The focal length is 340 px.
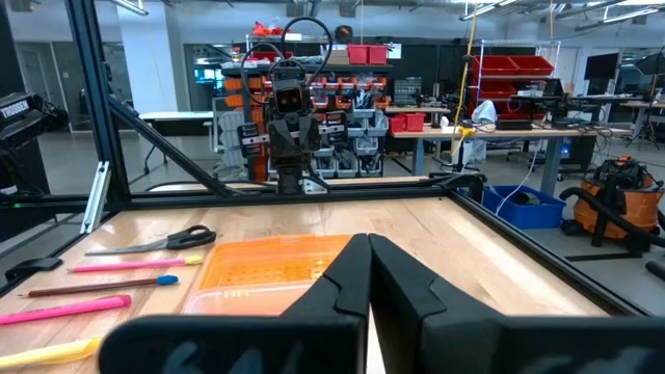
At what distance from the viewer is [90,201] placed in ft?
2.078

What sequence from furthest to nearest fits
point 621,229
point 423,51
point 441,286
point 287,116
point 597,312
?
point 423,51
point 621,229
point 287,116
point 597,312
point 441,286

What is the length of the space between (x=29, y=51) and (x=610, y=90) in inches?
280.10

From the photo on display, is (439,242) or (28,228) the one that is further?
(28,228)

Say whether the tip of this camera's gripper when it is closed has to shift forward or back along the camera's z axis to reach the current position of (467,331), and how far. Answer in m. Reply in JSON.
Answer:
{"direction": "back", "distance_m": 0.066}

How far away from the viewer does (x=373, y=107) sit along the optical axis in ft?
7.430

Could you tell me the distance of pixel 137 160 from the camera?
3.734 m

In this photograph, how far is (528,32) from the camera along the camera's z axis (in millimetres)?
4680

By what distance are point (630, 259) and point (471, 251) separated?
2309mm

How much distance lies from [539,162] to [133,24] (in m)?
5.420

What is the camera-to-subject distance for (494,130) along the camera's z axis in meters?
2.543

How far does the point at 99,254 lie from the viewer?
526 mm

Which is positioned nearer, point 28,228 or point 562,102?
point 28,228

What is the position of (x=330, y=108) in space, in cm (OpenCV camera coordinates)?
(-2.2, -53.8, 226.8)

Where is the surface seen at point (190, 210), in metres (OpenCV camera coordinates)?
(-0.304, 0.047, 0.709)

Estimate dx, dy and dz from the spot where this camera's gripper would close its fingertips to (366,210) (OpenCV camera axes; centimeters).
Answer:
(5.7, 2.8, 60.0)

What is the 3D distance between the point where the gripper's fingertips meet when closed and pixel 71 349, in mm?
372

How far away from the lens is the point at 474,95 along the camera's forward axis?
12.010ft

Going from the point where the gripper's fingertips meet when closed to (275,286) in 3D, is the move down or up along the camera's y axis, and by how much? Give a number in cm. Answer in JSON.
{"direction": "down", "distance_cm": 10.5}

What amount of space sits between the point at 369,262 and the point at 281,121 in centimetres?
49.2

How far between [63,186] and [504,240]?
343.7 cm

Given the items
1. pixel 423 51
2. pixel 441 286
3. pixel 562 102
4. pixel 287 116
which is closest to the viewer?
pixel 441 286

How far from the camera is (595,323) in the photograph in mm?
34

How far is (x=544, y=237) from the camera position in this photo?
2387mm

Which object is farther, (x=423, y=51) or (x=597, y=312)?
(x=423, y=51)

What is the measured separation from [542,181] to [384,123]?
1.718 metres

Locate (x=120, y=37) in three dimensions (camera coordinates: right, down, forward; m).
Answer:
(-2.924, -2.053, 4.533)
